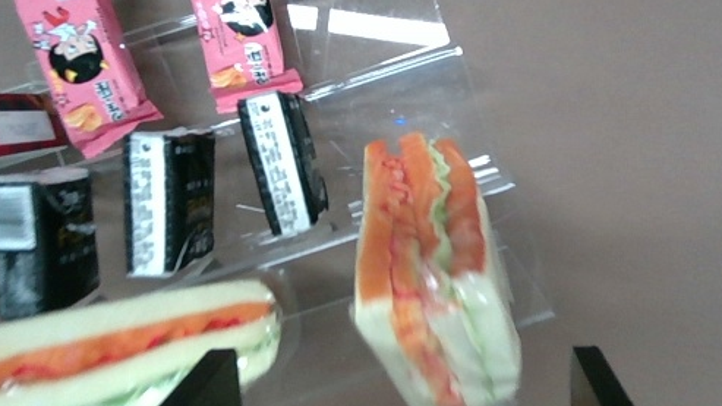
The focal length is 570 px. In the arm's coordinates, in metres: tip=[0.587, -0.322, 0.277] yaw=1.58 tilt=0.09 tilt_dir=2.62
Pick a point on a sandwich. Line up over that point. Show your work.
Sandwich: at (431, 312)
Where the gripper would land: (412, 315)
Gap right in the picture ≈ 0.007 m
Gap up in the picture ≈ 0.000 m
Picture right, in the arm's axes = (cos(yaw), sin(yaw)) = (cos(1.58), sin(1.58)) = (-0.009, 1.000)
Picture up, in the arm's axes = (-sin(yaw), cos(yaw)) = (-1.000, -0.009)
Move = gap right × picture right + gap up × picture up = 0.007 × (-0.009, 1.000) + 0.000 × (-1.000, -0.009) = (0.000, 0.007) m
Target = tip + move = (0.587, -0.322) + (0.000, 0.007) = (0.587, -0.315) m
Distance to move = √(0.000² + 0.007²) = 0.007 m
Lined up before moving (within 0.02 m)? 0.007 < 0.02, so yes
